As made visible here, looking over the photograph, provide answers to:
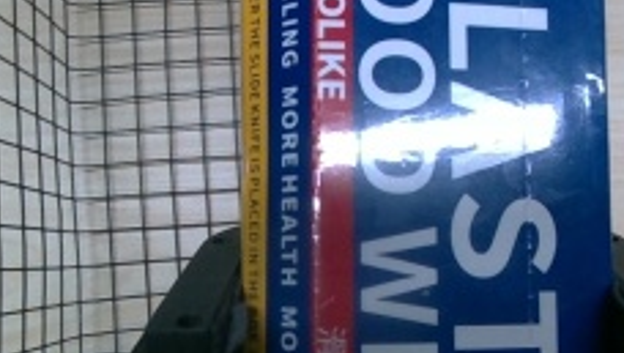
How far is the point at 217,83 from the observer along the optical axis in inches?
9.62

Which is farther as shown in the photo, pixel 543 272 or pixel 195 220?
pixel 195 220

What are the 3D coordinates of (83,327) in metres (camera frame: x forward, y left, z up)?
(0.233, 0.088, -0.059)

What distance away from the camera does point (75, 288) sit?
234 millimetres

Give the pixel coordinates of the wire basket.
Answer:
[102, 108]

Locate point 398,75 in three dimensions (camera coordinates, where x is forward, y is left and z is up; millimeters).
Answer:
(80, -12, 13)

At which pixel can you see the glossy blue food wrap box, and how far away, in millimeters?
(458,231), 77 millimeters

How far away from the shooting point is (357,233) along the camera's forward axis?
0.077 m

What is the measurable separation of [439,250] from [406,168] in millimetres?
12

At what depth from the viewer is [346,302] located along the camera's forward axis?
7.5cm

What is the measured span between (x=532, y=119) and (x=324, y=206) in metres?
0.031

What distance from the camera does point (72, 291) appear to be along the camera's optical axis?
0.769ft

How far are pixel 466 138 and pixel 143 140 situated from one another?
18.4 cm

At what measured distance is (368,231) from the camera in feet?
0.252

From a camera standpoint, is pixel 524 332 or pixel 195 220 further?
pixel 195 220

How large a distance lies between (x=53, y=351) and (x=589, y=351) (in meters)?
0.213

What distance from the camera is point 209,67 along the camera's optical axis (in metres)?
0.245

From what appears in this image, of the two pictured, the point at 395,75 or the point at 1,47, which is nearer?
the point at 395,75

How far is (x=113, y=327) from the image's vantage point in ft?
0.764
